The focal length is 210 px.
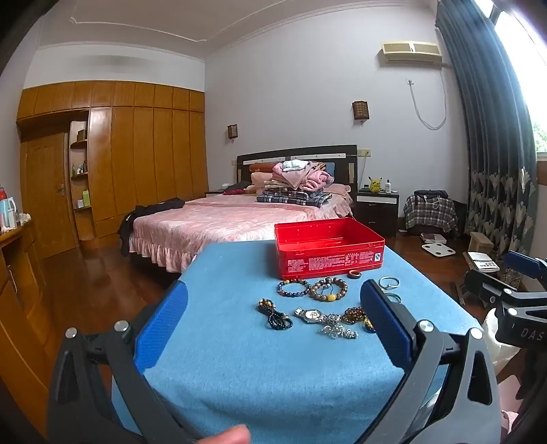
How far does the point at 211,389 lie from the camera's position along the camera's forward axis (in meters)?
0.181

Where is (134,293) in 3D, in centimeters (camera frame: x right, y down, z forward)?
(-109.6, 54.2, 131.0)

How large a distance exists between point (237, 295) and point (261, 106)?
10.665 ft

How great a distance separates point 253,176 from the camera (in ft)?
7.215

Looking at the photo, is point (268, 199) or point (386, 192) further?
point (386, 192)

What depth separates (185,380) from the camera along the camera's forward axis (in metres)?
0.189

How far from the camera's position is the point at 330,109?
2421mm

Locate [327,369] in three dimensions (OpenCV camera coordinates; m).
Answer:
(0.063, 0.177, 0.206)

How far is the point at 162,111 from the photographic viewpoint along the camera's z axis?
2833 millimetres

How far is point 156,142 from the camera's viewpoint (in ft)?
9.474

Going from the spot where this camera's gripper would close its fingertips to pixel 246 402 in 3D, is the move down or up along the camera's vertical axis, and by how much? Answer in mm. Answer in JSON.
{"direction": "down", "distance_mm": 159}

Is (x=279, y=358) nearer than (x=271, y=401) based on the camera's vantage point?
No

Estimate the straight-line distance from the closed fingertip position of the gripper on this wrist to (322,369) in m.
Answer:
0.172

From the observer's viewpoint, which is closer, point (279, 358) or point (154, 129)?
point (279, 358)

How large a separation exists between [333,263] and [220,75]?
4.233 metres

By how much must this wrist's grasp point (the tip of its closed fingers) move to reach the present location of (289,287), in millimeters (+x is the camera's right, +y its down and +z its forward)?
(29, 92, 278)

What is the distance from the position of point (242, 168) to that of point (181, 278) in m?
3.111

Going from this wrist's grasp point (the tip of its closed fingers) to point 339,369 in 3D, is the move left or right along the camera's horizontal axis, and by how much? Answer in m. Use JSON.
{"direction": "right", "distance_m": 0.079}

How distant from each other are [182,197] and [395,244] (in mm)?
3366

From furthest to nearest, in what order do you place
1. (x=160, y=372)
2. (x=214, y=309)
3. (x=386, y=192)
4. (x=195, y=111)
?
(x=195, y=111) > (x=386, y=192) > (x=214, y=309) > (x=160, y=372)

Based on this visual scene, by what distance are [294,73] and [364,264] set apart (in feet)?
10.217

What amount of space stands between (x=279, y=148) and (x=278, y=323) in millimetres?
2959

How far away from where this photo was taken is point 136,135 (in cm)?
254.7

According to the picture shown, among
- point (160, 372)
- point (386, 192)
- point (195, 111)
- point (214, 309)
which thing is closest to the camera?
point (160, 372)

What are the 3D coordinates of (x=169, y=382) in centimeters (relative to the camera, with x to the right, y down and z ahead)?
(-13.1, 19.6, 18.0)

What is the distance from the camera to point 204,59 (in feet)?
10.608

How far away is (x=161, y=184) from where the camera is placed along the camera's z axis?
309.2 cm
